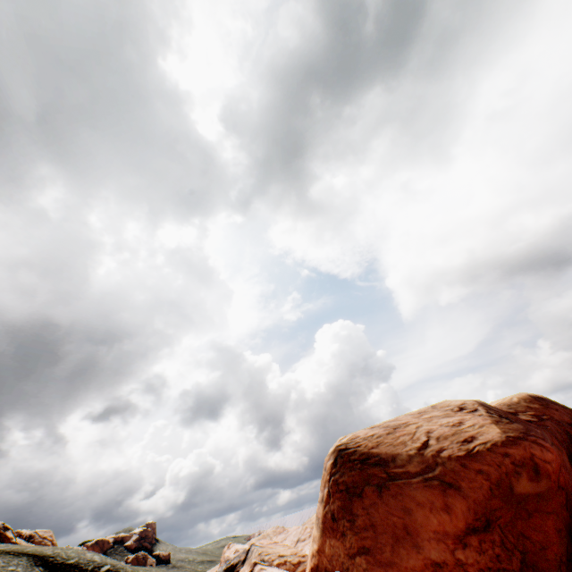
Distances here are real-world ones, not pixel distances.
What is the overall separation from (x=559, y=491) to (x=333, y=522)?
347 inches

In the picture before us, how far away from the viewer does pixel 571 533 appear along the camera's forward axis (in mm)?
10898

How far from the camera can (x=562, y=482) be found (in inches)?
451

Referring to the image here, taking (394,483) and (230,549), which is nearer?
(394,483)

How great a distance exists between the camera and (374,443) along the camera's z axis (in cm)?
1333

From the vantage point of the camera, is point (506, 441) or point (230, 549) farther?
point (230, 549)

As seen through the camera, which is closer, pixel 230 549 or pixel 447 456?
pixel 447 456

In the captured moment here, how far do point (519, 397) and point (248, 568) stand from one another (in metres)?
19.6

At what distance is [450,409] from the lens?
15.8 meters

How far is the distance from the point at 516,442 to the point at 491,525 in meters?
3.11

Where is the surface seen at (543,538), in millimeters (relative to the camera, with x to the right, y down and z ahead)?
(9030, 8842, 10016)

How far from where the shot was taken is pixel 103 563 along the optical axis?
129ft

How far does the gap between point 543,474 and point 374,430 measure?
6.63 metres

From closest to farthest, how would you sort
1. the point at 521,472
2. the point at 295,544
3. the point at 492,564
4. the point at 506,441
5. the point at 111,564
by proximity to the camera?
the point at 492,564, the point at 521,472, the point at 506,441, the point at 295,544, the point at 111,564

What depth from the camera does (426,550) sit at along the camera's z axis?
951cm

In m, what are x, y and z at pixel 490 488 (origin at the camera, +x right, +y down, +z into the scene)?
(7.36, 7.30, 10.31)

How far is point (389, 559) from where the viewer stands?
32.9ft

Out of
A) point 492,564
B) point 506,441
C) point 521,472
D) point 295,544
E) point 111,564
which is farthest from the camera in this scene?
point 111,564

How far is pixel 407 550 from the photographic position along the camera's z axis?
9805mm

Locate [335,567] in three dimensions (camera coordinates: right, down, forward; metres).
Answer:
(1.98, 11.25, 11.41)

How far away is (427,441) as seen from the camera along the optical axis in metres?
12.7

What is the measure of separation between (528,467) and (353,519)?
6.88m

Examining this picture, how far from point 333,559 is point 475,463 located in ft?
22.5
